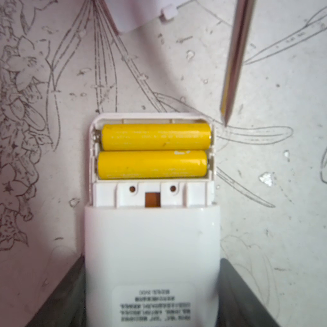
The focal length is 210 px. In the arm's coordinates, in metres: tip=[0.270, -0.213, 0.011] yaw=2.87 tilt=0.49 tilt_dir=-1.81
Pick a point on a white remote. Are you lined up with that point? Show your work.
White remote: at (152, 226)
Going straight down, the gripper lands at: (150, 273)
Offset right in the image ≈ 0.001 m
Offset up in the image ≈ 0.024 m
Image right, in the arm's axes = (cos(yaw), sin(yaw)) = (cos(2.87), sin(2.87)) = (-0.963, 0.268)
Image up, in the arm's axes = (-sin(yaw), cos(yaw)) = (-0.268, -0.963)
Move = offset right * image right + offset up * image up = 0.001 * (-0.963, 0.268) + 0.024 * (-0.268, -0.963) = (-0.007, -0.023) m
New position = tip + move = (0.270, -0.213) + (-0.007, -0.023) = (0.263, -0.236) m
Length of the move = sqrt((-0.007)^2 + (-0.023)^2) = 0.024 m
Lined up (within 0.02 m)? 0.024 >= 0.02, so no
